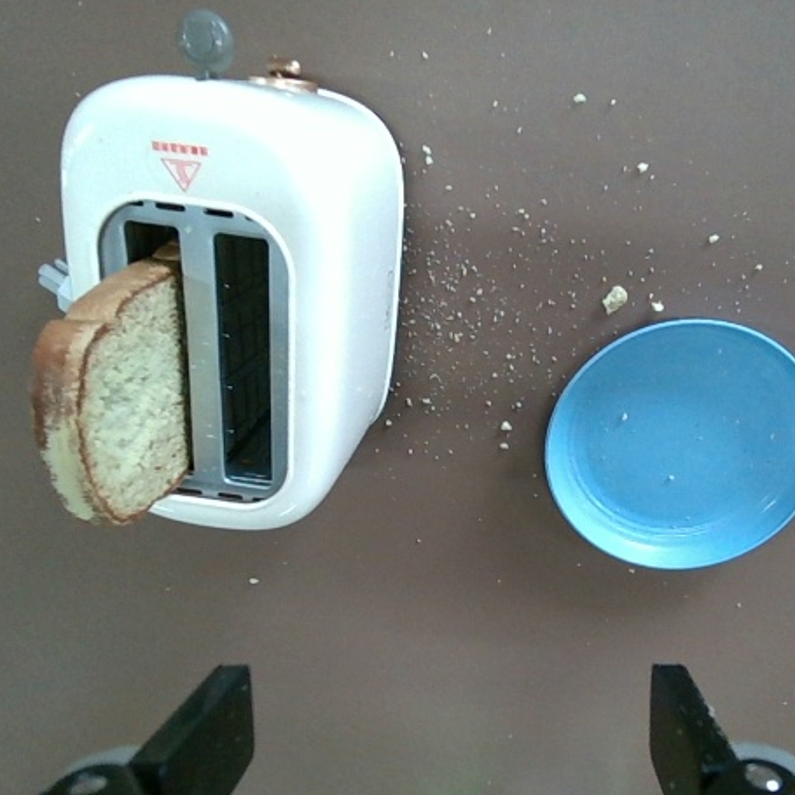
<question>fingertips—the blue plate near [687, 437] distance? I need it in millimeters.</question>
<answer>Around 369 mm</answer>
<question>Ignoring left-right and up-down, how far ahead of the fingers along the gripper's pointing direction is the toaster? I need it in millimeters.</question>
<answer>Around 138 mm</answer>
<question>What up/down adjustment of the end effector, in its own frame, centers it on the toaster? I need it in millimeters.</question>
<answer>158 mm up</answer>
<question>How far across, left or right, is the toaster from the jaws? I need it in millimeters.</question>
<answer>88 mm to the left</answer>
